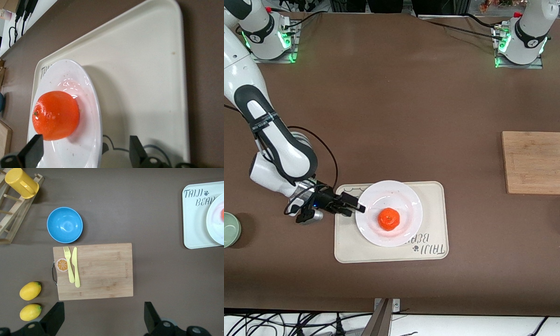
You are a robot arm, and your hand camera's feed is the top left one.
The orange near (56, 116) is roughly 7 centimetres across.
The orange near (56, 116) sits 21 centimetres from the camera.
